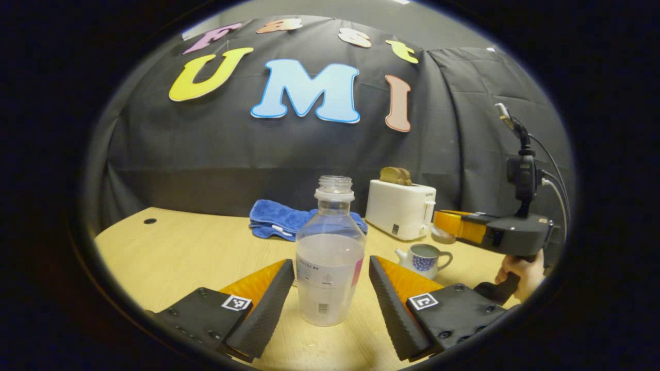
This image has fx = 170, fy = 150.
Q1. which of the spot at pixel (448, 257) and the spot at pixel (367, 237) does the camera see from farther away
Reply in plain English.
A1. The spot at pixel (367, 237), I'd say.

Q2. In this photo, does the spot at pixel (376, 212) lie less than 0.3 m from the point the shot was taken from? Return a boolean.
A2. false

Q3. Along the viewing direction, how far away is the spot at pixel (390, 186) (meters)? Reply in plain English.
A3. Estimated at 0.47 m.

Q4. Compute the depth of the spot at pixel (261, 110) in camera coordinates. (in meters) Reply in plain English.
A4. 0.47 m or so.

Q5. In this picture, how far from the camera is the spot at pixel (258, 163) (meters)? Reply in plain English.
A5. Roughly 0.50 m.

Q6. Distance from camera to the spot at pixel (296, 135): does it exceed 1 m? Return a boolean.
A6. false

